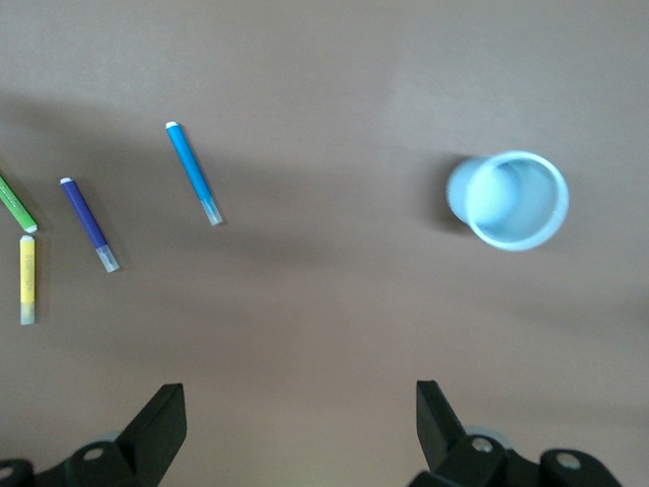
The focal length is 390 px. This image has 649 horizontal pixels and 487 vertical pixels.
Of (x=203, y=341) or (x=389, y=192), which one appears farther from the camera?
(x=203, y=341)

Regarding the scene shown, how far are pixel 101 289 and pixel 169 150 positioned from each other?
221 mm

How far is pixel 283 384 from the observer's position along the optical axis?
0.542 m

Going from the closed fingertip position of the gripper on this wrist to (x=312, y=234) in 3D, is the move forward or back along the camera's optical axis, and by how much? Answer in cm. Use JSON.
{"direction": "forward", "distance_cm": 31.9}

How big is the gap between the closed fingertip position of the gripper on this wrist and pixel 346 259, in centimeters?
32.6

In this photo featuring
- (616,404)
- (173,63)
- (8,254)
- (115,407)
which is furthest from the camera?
(115,407)

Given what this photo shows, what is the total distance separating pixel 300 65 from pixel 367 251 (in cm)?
22.6

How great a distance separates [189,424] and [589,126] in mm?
646

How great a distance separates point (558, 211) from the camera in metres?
0.353

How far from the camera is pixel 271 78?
1.446 ft

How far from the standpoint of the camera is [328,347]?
0.519 metres

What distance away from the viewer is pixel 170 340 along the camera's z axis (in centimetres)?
54.5

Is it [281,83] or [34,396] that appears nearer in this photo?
[281,83]

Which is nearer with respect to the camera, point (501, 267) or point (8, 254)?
point (501, 267)

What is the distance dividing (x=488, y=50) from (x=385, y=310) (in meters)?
0.315

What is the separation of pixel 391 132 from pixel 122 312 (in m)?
0.433

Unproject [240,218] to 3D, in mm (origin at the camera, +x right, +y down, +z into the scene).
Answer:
(-107, -33, 488)

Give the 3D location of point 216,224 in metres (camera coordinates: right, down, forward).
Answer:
(-0.139, -0.026, 0.493)

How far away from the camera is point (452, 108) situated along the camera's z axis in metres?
0.426

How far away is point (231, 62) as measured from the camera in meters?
0.441

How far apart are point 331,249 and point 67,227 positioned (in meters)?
0.353

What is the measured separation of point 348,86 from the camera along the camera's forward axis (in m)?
0.433

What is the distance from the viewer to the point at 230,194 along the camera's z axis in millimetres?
481

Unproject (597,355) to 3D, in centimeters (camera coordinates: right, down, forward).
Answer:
(33.4, 13.6, 47.9)

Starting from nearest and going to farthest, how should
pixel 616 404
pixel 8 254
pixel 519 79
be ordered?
1. pixel 519 79
2. pixel 616 404
3. pixel 8 254

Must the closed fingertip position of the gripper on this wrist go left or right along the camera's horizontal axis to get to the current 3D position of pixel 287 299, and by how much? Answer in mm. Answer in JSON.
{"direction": "left", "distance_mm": 40}

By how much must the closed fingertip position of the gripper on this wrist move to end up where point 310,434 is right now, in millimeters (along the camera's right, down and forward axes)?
(-12, 211, 394)
